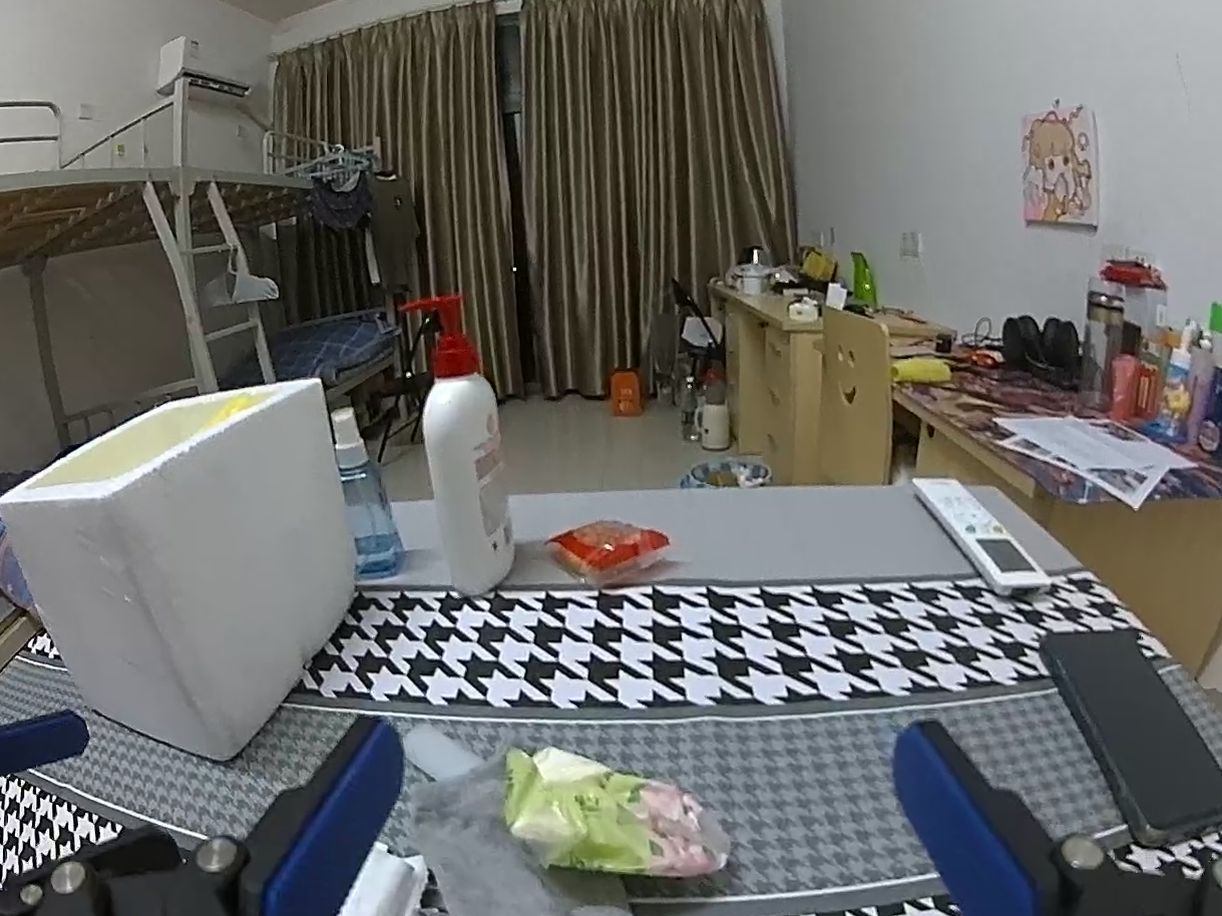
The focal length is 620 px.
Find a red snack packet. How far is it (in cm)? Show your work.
Location: (609, 549)
Edges: (556, 563), (666, 535)
Span in pixels = √((666 − 556)² + (563 − 535)²) = 114 px
Real span ≈ 8.3 cm
Depth = focal length × real span / span in pixels = 620 × 8.3 / 114 = 45.1 cm
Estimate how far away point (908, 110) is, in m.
1.664
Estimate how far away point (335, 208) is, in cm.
237.3
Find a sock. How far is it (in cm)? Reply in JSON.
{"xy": [501, 888], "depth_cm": 19.0}
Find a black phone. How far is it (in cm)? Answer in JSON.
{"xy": [1137, 739], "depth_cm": 23.6}
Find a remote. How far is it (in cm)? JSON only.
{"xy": [976, 532], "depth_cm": 43.6}
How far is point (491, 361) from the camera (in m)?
3.737
